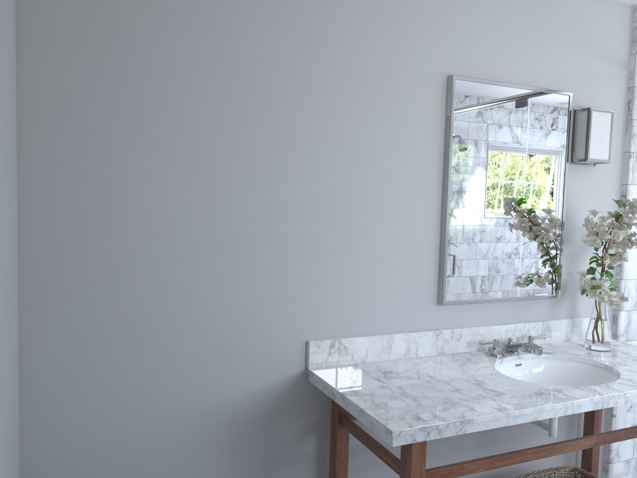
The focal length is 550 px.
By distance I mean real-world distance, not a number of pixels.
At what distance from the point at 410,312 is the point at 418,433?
767 millimetres

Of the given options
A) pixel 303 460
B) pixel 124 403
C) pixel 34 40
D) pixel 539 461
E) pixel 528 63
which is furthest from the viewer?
pixel 539 461

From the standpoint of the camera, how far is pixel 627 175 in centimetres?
279

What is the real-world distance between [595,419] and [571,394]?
97cm

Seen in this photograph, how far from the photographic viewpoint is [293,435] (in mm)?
2172

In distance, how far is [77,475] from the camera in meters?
1.85

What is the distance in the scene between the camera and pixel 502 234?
249 cm

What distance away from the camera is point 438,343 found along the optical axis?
94.5 inches

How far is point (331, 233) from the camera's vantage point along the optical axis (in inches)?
85.5

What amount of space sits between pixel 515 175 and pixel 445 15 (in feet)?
2.50

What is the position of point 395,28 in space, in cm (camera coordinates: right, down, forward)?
(31, -84, 222)

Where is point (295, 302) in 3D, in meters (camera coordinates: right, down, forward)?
(-0.09, 0.25, 2.13)

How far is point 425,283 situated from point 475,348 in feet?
1.34

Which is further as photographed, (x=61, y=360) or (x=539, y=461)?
(x=539, y=461)

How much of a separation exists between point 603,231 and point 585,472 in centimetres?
108

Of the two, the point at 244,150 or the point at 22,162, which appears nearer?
the point at 22,162

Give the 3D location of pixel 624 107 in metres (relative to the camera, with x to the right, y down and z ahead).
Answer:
(1.55, -0.66, 2.79)

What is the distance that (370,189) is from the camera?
223 centimetres

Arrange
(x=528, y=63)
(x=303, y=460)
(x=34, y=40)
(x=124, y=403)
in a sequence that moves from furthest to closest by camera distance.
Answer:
1. (x=528, y=63)
2. (x=303, y=460)
3. (x=124, y=403)
4. (x=34, y=40)

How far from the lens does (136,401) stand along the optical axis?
6.28 ft

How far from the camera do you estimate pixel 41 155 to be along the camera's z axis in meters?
1.74

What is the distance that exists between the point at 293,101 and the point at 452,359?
1.25 meters
